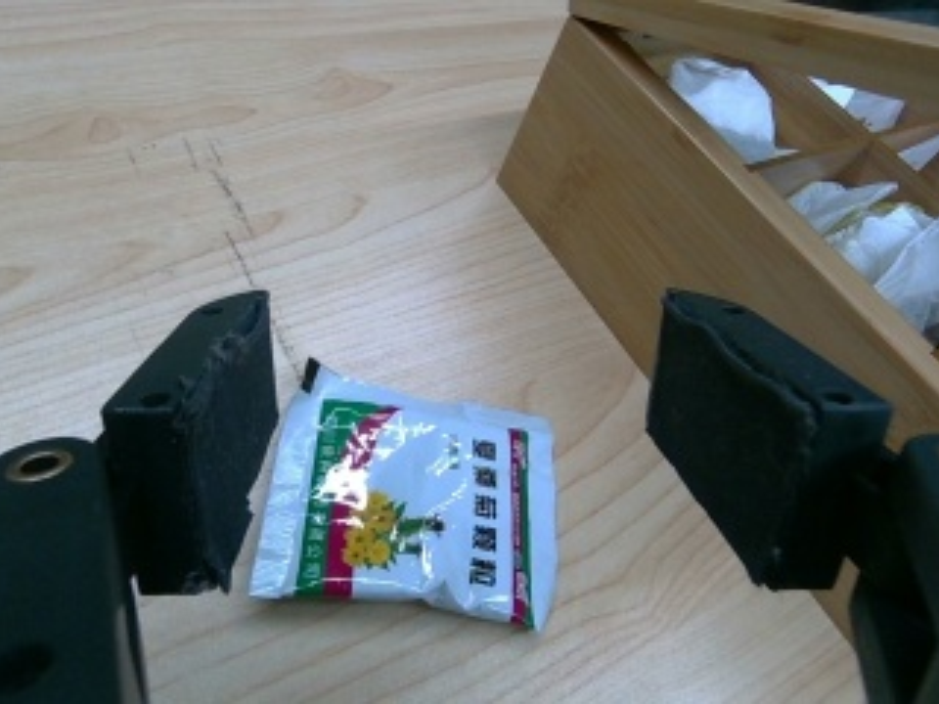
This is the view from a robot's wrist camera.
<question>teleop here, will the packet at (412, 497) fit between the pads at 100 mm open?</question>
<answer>Yes</answer>
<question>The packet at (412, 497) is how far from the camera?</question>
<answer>Approx. 170 mm</answer>
